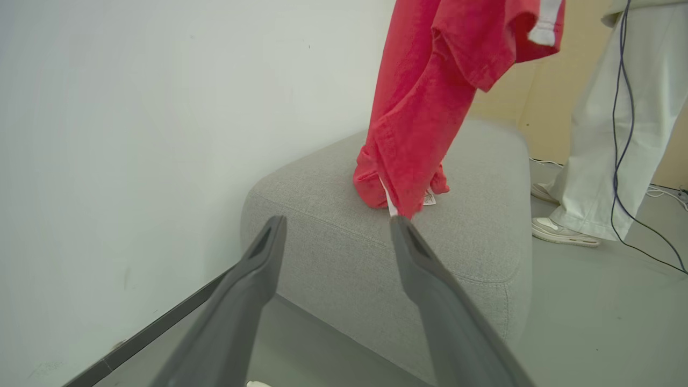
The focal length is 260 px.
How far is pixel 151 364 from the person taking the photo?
20.14 inches

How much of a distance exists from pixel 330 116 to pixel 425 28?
66.3 centimetres

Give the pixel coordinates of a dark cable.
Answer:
[615,160]

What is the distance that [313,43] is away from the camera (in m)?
0.71

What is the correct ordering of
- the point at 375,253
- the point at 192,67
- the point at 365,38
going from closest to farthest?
the point at 375,253 → the point at 192,67 → the point at 365,38

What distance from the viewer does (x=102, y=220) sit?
42.5cm

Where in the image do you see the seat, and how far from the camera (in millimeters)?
[333,236], 434 millimeters

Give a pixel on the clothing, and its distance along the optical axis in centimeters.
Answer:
[424, 107], 25.5 centimeters

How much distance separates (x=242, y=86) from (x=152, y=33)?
0.19 meters

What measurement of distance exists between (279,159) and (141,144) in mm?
345

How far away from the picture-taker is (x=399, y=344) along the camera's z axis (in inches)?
15.98

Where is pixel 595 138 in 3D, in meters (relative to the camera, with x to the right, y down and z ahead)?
(0.724, -0.141, 0.731)

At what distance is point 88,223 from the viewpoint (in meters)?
0.41

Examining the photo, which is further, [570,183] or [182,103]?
[570,183]

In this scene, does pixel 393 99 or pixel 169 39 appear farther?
pixel 169 39

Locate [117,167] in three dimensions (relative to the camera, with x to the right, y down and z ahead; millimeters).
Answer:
(-380, -32, 422)

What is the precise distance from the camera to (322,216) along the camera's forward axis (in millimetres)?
454

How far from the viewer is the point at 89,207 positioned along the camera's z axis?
40.3 centimetres

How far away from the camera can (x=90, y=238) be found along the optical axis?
0.41 meters

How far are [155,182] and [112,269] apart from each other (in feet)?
0.58
